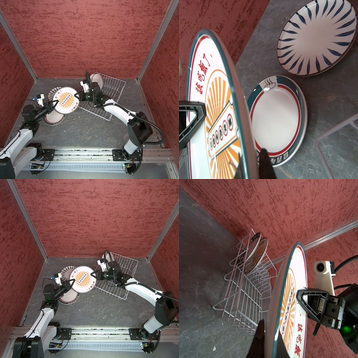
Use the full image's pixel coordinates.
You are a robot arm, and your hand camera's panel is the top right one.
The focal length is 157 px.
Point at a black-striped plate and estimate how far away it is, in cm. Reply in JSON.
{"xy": [316, 36], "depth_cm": 38.3}
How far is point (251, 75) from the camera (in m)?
0.532
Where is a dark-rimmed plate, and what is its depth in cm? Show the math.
Pixel: (277, 121)
Edges: (272, 76), (286, 162)
Span in pixels = sqrt((286 - 272)^2 + (162 - 76)^2) = 87 px
Real span ≈ 19.2 cm
Distance = focal length * real span / span in pixels = 157 * 19.2 / 87 = 34.6 cm
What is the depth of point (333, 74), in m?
0.329
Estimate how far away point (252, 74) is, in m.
0.530
